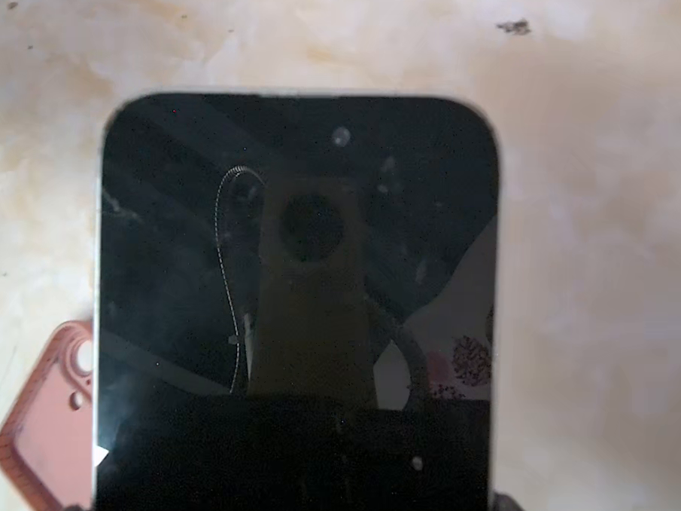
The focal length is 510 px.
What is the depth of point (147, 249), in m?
0.09
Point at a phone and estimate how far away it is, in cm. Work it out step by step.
Location: (299, 263)
Edges: (95, 402), (489, 407)
Size in the image = √((489 − 95)² + (407 − 402)²) = 394 px
True size ≈ 6.9 cm
Distance from the camera = focal length × true size ÷ size in the image = 510 × 6.9 ÷ 394 = 8.9 cm
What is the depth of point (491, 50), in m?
0.21
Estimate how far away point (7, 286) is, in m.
0.26
